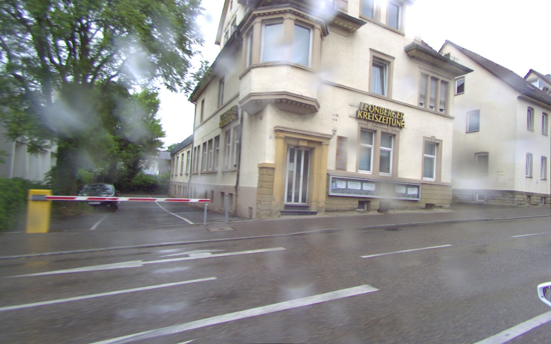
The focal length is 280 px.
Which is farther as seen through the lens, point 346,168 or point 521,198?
point 521,198

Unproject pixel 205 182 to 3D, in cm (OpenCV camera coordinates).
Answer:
(-458, 53, 1795)

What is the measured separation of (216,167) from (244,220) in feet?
22.1

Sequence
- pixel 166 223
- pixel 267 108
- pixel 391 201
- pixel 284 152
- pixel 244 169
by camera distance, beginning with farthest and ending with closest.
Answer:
pixel 391 201 → pixel 244 169 → pixel 284 152 → pixel 267 108 → pixel 166 223

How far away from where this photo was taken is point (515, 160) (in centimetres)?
1869

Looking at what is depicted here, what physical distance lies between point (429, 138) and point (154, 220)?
13430 millimetres

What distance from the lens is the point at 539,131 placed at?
67.0 ft

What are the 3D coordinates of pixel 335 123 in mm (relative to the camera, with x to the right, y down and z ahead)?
(2409, -2031, 11841)

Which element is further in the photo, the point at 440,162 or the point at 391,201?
the point at 440,162

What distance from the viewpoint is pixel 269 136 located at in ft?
34.2

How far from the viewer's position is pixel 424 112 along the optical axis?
14453 mm

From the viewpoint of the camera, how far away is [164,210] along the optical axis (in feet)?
28.5

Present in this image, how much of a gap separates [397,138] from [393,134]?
0.30 metres

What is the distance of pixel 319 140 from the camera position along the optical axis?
1138 centimetres

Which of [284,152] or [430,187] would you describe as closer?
[284,152]

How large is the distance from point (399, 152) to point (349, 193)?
12.2ft

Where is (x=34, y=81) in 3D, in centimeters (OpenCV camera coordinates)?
(-806, -295, 938)

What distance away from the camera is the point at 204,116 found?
19991 mm

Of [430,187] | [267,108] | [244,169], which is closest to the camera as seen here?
[267,108]

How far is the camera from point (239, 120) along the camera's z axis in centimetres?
1267

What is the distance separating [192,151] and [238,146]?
11747mm

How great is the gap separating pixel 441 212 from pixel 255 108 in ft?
31.8

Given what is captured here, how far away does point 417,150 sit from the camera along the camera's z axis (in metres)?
14.2
